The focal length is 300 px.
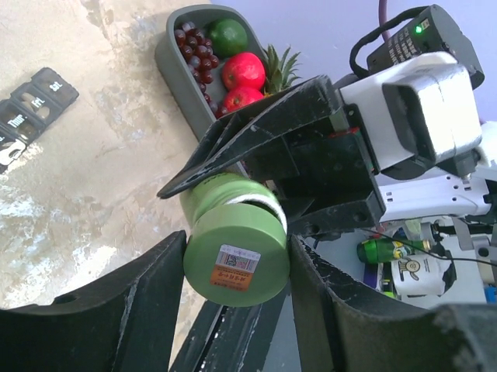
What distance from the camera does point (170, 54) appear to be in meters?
0.422

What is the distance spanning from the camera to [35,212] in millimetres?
289

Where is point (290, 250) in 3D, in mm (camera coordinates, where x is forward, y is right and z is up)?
(137, 17, -28)

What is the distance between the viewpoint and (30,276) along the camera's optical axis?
10.80 inches

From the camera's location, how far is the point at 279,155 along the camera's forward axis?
22.1 cm

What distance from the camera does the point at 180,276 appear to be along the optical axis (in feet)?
0.291

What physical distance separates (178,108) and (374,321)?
0.480m

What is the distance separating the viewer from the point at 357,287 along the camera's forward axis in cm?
8.2

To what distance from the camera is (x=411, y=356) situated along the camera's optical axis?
30mm

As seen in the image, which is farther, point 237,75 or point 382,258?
point 382,258

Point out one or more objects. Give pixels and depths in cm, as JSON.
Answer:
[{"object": "dark-grey pill organizer", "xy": [35, 105], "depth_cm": 29.2}, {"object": "green cap", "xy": [237, 248], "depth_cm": 13.0}]

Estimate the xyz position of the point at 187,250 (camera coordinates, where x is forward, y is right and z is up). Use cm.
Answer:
(13.1, -2.9, -2.7)

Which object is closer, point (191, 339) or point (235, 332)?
point (191, 339)

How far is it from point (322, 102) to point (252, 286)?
0.338ft

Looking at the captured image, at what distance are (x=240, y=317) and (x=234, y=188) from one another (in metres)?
0.362

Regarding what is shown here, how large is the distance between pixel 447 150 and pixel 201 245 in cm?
12.1

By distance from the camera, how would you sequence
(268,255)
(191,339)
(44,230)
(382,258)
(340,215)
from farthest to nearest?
(382,258) → (44,230) → (340,215) → (268,255) → (191,339)

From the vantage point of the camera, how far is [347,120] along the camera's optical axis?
0.616 feet
